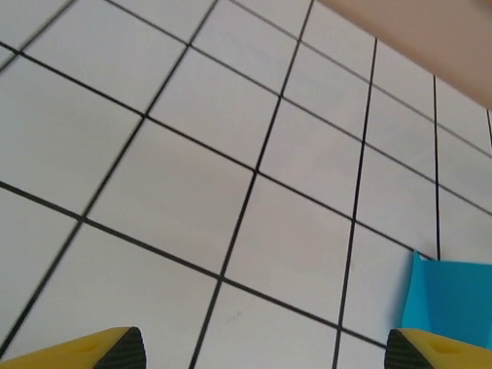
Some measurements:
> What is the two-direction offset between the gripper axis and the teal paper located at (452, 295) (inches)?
Right by 6.3 inches; down by 5.5 inches
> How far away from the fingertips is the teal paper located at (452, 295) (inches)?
Approx. 11.1 inches
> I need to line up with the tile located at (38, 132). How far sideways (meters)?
Left by 0.154 meters
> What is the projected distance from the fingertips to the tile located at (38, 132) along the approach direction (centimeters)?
Approx. 18.7 centimeters
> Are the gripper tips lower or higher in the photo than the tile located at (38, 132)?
Lower
